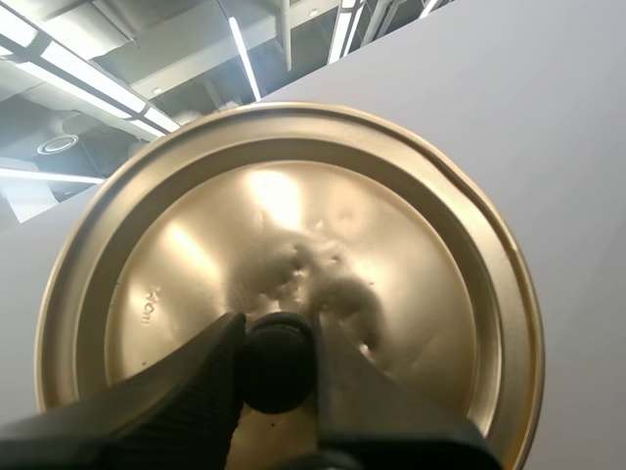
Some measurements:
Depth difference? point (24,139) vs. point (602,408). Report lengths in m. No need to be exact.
2.2
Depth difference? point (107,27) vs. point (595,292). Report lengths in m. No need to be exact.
1.7
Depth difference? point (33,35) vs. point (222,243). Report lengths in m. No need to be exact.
1.6
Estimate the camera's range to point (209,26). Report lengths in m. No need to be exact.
2.7
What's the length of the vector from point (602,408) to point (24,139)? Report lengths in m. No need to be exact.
3.5
